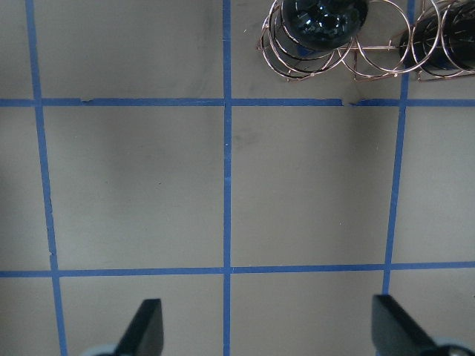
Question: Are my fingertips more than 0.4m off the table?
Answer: No.

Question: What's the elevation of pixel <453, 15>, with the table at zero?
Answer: About 0.116m.

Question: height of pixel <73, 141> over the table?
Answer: About 0.000m.

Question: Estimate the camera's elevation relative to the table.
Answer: About 0.464m.

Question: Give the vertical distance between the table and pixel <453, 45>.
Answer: About 0.122m.

